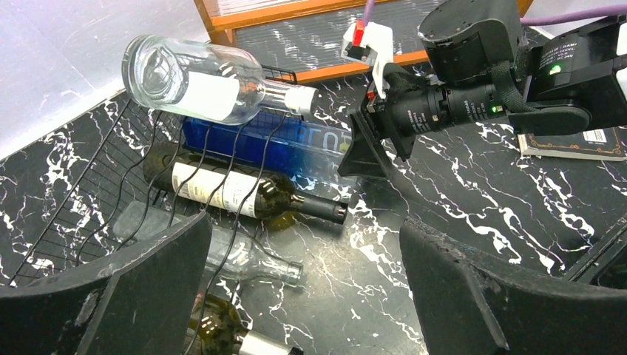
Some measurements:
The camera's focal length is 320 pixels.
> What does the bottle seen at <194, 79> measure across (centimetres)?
8.9
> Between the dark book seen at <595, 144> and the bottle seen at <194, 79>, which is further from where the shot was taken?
dark book
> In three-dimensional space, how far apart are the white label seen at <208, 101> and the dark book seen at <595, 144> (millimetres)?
569
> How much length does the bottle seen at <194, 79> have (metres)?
0.235
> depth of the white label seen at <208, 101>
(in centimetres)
39.3
